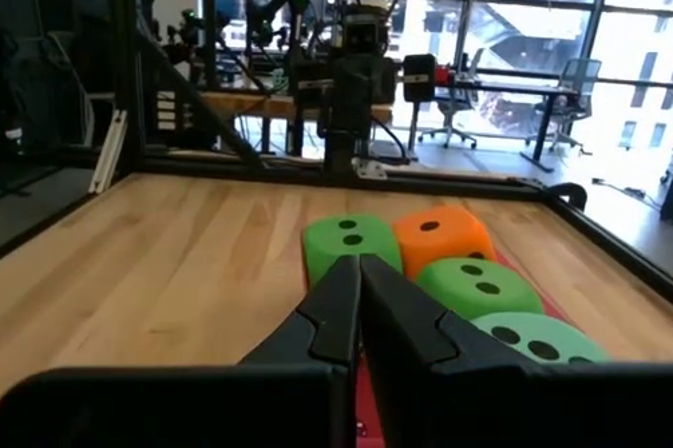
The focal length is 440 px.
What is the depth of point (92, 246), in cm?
49.6
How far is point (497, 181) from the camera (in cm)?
81.7
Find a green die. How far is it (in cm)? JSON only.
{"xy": [471, 285], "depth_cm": 28.6}
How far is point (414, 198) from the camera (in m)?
0.741
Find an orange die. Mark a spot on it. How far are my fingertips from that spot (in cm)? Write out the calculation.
Where the fingertips would meet: at (368, 280), depth ≈ 10.9 cm
Orange die: at (439, 233), depth ≈ 35.4 cm
Forward = object depth − fingertip depth = 35.4 − 10.9 = 24.5 cm
Right of the fingertips ≈ 8.2 cm
Down from the fingertips ≈ 0.3 cm
Straight-line distance = √(forward² + right² + down²) = √(24.5² + 8.2² + 0.3²) = 25.8 cm
